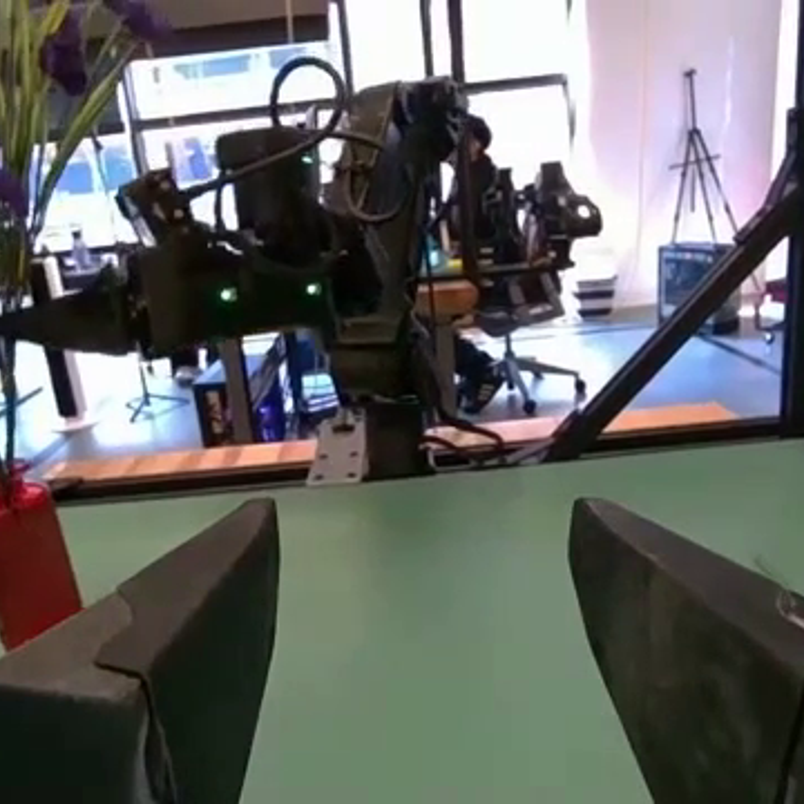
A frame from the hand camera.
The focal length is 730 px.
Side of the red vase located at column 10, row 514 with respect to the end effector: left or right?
That's left.
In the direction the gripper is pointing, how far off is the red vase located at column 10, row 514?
Roughly 11.0 in ahead of the tips.
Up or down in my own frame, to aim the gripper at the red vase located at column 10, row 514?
Shift down.
